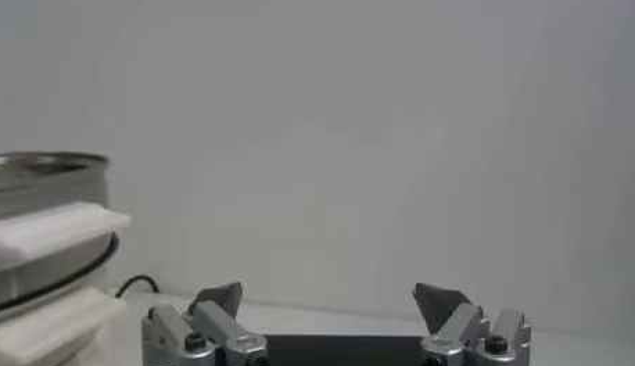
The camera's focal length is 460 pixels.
[request] closer one? the surface at x=165, y=76 / the surface at x=395, y=10
(A) the surface at x=395, y=10 (B) the surface at x=165, y=76
[reply] A
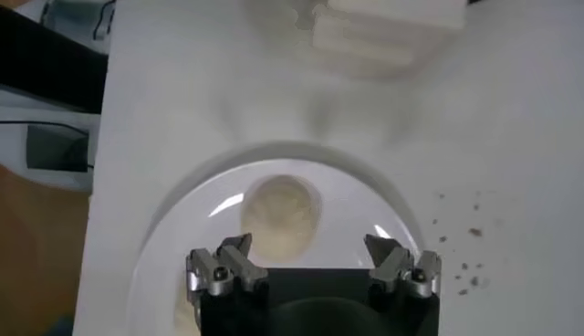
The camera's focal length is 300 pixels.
[request] closer one? the surface at x=234, y=165 / the surface at x=26, y=33
(A) the surface at x=26, y=33 (B) the surface at x=234, y=165
[reply] B
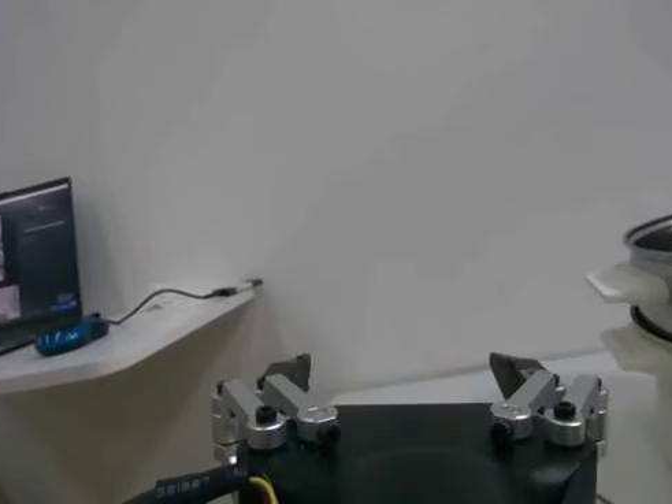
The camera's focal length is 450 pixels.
[request] closer one? the surface at x=635, y=96 / the surface at x=21, y=45
(A) the surface at x=635, y=96 (B) the surface at x=21, y=45
[reply] A
